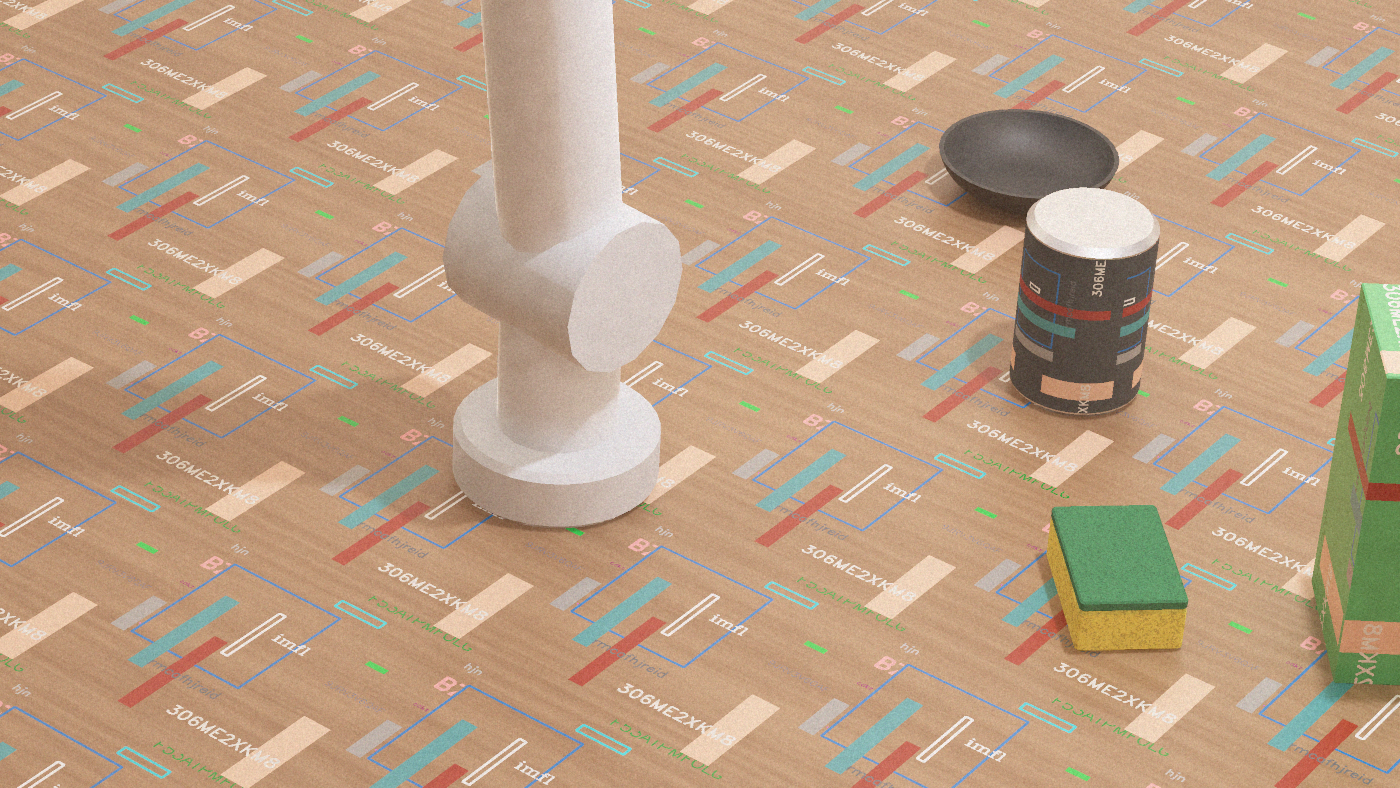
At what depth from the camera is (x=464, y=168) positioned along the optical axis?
7.678ft

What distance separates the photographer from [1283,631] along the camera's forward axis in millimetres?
1980

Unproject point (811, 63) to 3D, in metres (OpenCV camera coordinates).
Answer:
(0.072, -0.214, 2.476)

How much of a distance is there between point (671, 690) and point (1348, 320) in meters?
0.55

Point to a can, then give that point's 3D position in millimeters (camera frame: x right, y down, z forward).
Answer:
(1084, 301), at (211, -51, 2095)

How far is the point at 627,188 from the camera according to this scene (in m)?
2.33

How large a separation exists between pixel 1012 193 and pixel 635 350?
1.253 feet

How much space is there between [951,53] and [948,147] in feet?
0.54

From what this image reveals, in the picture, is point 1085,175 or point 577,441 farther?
point 1085,175

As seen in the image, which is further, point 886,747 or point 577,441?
point 577,441

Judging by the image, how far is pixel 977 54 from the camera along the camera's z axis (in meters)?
2.50

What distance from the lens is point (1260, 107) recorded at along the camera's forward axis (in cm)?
245.6

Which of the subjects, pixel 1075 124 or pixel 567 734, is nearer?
pixel 567 734

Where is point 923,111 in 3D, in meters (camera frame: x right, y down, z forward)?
(0.142, -0.180, 2.429)

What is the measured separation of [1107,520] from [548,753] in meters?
0.34

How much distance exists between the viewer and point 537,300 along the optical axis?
195.5 centimetres

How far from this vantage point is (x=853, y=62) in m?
2.48

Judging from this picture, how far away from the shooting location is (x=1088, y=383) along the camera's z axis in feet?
6.97
